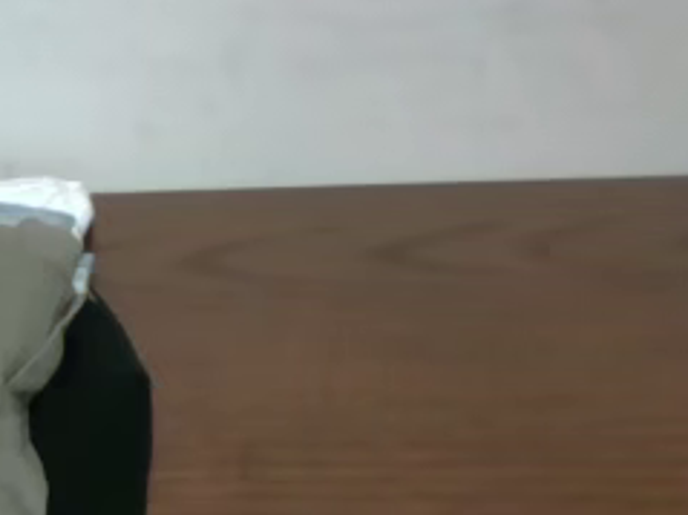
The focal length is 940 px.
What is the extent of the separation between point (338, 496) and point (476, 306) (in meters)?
0.174

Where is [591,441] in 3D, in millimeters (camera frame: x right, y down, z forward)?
(106, 81, 410)

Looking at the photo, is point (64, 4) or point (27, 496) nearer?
point (27, 496)

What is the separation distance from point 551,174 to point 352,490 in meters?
0.375

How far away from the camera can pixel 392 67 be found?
616 millimetres

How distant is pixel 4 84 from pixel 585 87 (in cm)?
38.2

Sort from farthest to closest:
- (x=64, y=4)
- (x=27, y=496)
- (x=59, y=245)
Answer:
(x=64, y=4) → (x=59, y=245) → (x=27, y=496)

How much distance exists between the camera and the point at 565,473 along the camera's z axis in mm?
388

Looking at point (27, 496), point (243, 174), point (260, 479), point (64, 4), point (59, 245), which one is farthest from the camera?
point (243, 174)

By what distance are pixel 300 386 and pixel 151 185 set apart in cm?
23.8

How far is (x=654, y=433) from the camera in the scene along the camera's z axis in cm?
41.8

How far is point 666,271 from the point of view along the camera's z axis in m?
0.563

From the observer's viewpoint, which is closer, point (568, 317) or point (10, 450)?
point (10, 450)

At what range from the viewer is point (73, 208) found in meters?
0.542

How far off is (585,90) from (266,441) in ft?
1.250

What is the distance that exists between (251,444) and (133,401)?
0.055 m

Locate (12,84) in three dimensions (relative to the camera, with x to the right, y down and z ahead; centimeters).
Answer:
(-20.3, -10.5, 56.4)

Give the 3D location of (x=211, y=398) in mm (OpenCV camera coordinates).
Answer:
(-60, 64, 417)

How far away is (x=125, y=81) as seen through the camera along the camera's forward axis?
22.81 inches

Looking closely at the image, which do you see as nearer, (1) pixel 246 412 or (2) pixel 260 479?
(2) pixel 260 479

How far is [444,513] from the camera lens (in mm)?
360

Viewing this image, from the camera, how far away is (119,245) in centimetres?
54.1

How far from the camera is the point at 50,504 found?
32.4 centimetres
